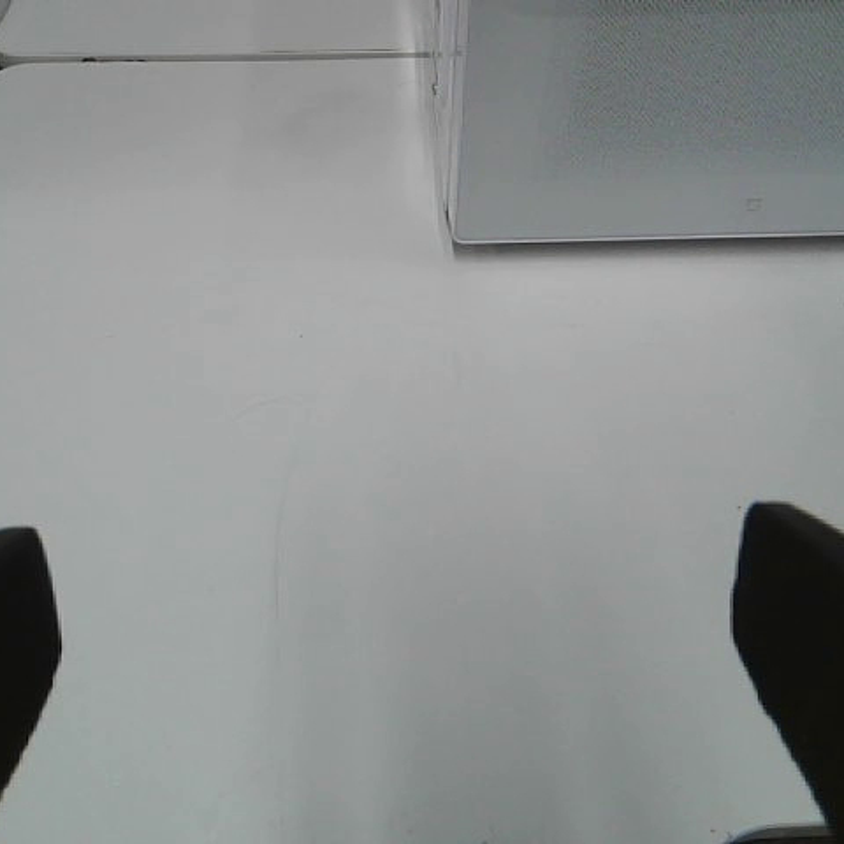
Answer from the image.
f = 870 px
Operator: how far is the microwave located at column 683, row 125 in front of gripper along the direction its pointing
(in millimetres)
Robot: about 397 millimetres
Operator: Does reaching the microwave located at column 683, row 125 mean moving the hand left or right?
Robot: right
